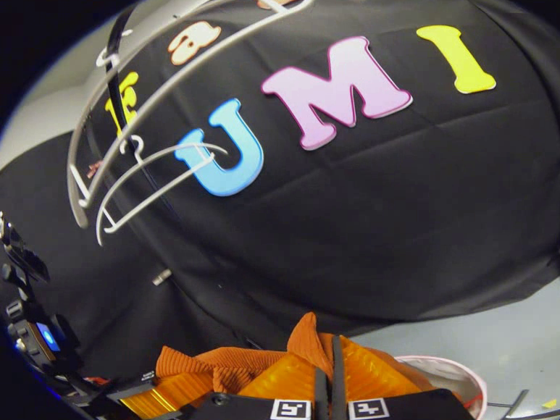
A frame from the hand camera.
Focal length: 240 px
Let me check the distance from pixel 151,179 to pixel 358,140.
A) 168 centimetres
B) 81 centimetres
B
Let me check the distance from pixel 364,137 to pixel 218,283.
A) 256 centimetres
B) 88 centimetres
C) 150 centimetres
B
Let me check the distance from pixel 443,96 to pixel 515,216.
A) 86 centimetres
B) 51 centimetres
B
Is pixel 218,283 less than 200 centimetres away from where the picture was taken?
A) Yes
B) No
A
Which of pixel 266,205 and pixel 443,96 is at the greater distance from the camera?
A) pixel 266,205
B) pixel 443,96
A
